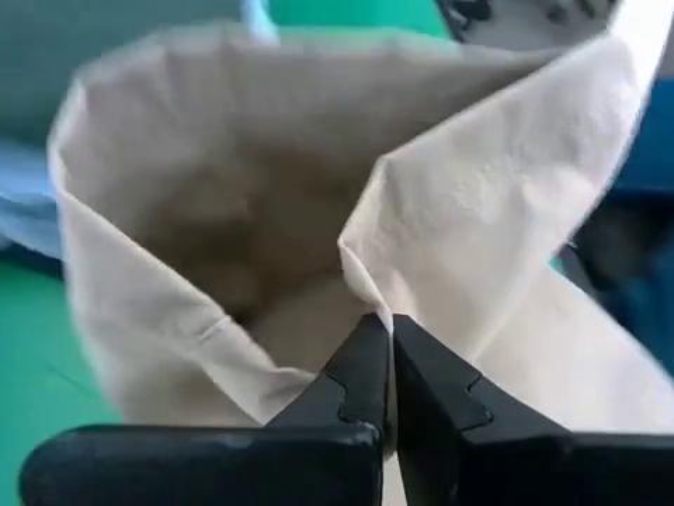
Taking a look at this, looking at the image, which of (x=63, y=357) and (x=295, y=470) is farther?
(x=63, y=357)

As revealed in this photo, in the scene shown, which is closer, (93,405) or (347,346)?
(347,346)

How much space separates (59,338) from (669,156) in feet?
2.792

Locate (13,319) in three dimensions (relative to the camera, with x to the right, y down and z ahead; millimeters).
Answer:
(-192, 40, 264)

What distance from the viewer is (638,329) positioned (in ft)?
2.073

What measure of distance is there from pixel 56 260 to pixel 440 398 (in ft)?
0.961

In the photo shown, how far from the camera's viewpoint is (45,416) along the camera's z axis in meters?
0.245

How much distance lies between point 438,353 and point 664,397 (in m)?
0.330

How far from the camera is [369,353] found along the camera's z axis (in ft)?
0.270

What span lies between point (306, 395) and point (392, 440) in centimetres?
3.2

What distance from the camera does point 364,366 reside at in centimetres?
7.7

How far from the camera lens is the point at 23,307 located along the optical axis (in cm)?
26.8

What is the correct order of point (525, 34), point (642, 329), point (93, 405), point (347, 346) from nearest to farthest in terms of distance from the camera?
point (347, 346)
point (93, 405)
point (642, 329)
point (525, 34)

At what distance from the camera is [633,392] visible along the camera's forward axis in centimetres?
31.0

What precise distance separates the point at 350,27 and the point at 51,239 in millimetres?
351

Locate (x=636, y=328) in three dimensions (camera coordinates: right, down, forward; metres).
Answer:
(0.418, 0.105, 0.635)

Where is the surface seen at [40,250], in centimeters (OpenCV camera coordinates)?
(-17.5, -0.1, 26.3)

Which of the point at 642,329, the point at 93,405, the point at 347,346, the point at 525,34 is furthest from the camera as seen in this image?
the point at 525,34

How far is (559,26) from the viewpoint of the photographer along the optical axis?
2.160 meters

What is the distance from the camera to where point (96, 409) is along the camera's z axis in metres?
0.252

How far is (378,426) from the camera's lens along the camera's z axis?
0.197 feet

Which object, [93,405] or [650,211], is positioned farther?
[650,211]

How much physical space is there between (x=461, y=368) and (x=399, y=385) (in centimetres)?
1.5
